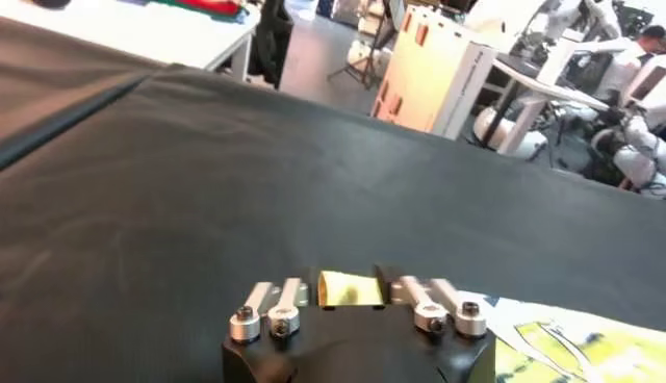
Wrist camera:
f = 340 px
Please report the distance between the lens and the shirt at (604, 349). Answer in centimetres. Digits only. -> 26.0
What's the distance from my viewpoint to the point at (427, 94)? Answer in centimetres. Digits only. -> 126.5
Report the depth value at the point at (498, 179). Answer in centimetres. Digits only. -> 49.2
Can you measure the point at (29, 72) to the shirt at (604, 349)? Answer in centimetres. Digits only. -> 61.0
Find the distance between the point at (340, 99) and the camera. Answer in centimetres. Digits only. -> 286.3
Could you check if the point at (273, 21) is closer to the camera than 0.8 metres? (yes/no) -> no
